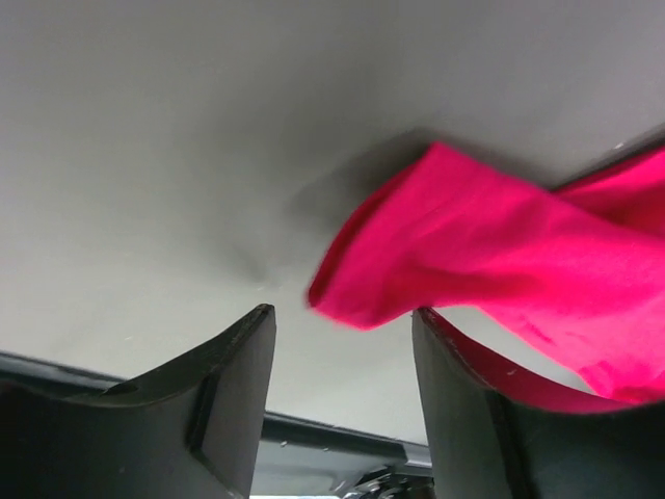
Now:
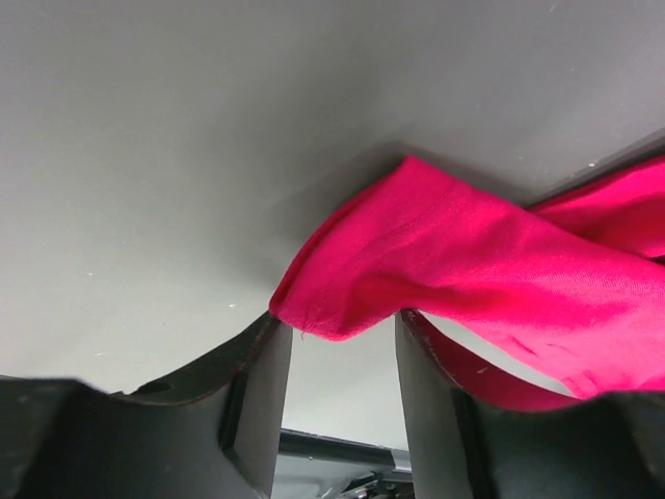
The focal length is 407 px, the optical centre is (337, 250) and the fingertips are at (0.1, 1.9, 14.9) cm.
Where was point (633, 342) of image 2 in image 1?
[650, 330]
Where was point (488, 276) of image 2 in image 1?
[514, 261]
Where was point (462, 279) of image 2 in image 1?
[489, 264]
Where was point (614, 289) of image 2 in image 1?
[638, 273]
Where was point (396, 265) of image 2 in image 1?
[425, 253]
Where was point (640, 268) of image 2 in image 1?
out of view
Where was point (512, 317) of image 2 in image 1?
[535, 304]
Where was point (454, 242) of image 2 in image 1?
[480, 228]
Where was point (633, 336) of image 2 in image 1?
[651, 323]
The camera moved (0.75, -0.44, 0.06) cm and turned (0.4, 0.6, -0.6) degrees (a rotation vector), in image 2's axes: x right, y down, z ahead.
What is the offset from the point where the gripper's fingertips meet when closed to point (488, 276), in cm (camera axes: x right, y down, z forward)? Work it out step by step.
Same point in image 1: (514, 261)
Lens distortion: small
With the camera's turn undone = (514, 261) rotated by (-0.4, -0.6, 0.6) degrees = (509, 266)
Parallax in x = 509 - 488 = 21 px
Pixels from centre = 509 - 337 = 172 px
Depth = (focal length * move right - pixels from centre * move ahead) / parallax = (407 * 0.75 - 172 * 0.06) / 21 = (305.25 - 10.32) / 21 = 294.93 / 21 = 14.0 cm
Right of the camera = (x - centre x) * depth / focal length = (488 - 337) * 14.0 / 407 = 5.2 cm
Down from the camera = (y - centre y) * depth / focal length = (276 - 250) * 14.0 / 407 = 0.9 cm
From the fingertips = (right, down, depth) - fingertips = (5.2, 0.9, 14.0) - (0.1, 1.9, 14.9) = (5.1, -1.0, -0.9) cm
Between the fingers? no
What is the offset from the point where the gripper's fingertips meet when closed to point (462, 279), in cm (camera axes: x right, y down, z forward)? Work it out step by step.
Same point in image 1: (489, 264)
Lens distortion: small
With the camera's turn undone = (489, 264) rotated by (-0.4, -0.6, 0.6) degrees = (484, 268)
Parallax in x = 484 - 462 = 22 px
Pixels from centre = 484 - 337 = 147 px
Depth = (focal length * move right - pixels from centre * move ahead) / parallax = (407 * 0.75 - 147 * 0.06) / 22 = (305.25 - 8.82) / 22 = 296.43 / 22 = 13.5 cm
Right of the camera = (x - centre x) * depth / focal length = (462 - 337) * 13.5 / 407 = 4.1 cm
Down from the camera = (y - centre y) * depth / focal length = (279 - 250) * 13.5 / 407 = 1.0 cm
From the fingertips = (right, down, depth) - fingertips = (4.1, 1.0, 13.5) - (0.1, 1.9, 14.9) = (4.0, -0.9, -1.4) cm
Between the fingers? maybe
